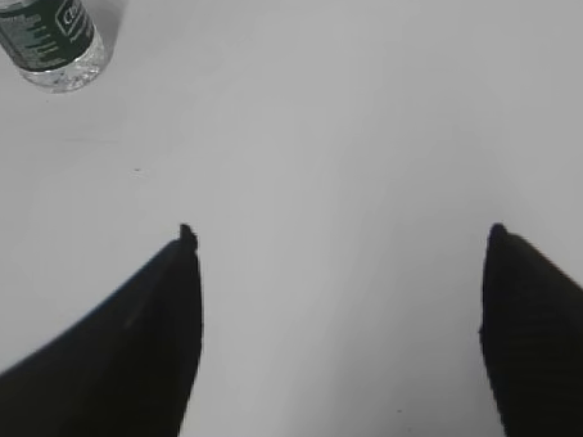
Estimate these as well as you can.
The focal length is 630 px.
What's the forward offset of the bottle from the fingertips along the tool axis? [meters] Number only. 0.299
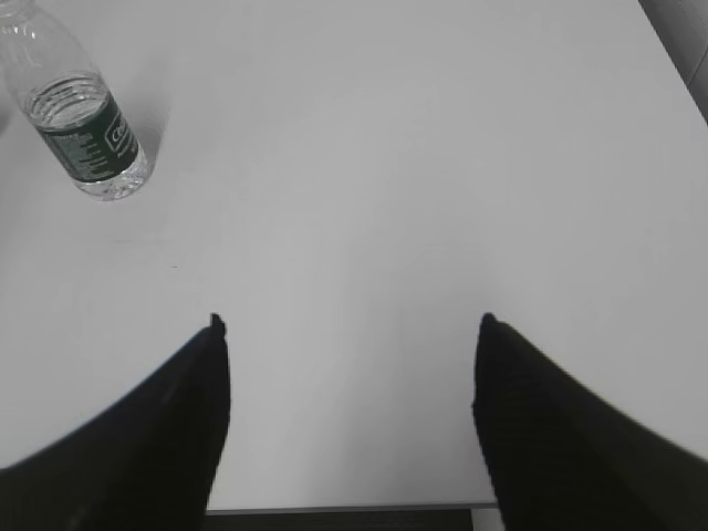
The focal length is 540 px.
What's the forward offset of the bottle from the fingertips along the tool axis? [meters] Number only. 0.298
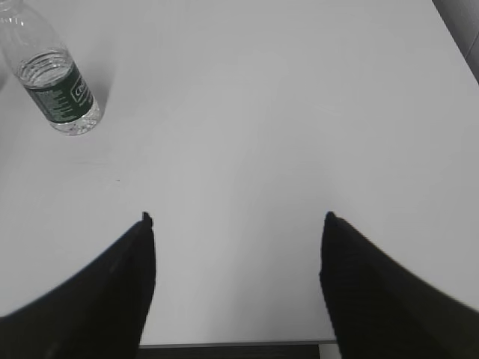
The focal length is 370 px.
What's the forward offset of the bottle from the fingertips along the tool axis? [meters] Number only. 0.301
